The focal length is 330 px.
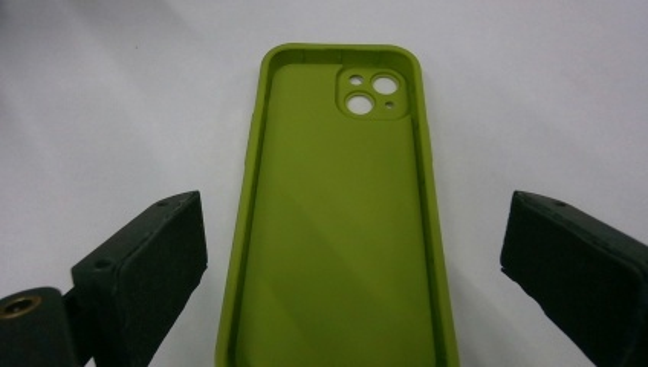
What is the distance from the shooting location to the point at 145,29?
0.188 meters

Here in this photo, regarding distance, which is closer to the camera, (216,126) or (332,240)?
(332,240)

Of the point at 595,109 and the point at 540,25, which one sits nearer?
the point at 595,109

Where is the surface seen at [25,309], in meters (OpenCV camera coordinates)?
(-0.048, 0.020, 0.053)

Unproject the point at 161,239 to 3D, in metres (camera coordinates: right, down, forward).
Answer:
(-0.035, 0.012, 0.071)

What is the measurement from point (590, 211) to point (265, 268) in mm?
134

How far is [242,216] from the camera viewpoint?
5.03 inches

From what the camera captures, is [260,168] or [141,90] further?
[141,90]

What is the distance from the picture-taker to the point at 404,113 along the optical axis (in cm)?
15.7

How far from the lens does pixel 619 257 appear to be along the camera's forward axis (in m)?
0.062

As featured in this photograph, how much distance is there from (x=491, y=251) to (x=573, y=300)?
57 millimetres

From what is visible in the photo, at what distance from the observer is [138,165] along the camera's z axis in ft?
0.485

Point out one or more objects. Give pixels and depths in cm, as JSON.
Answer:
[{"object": "case", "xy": [336, 230], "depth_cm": 13.1}]

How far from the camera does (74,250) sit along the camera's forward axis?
0.429ft

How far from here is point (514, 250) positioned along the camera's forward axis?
9.0 centimetres

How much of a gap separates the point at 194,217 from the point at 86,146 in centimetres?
10.5

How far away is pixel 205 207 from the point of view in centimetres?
13.9

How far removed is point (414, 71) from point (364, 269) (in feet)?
0.316
